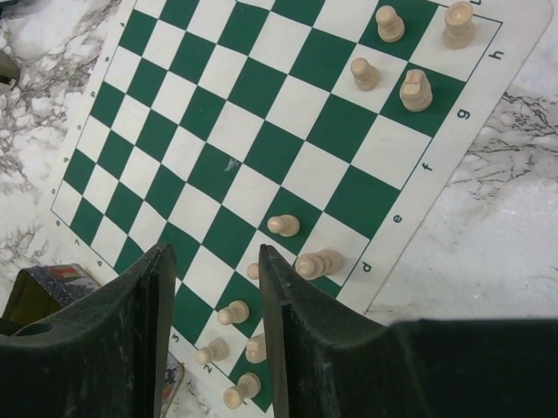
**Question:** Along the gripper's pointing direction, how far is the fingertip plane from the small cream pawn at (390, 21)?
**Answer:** 0.153 meters.

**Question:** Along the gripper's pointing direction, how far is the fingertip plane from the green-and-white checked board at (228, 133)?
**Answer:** 0.163 meters.

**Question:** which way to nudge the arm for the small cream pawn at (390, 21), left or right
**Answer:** Right.

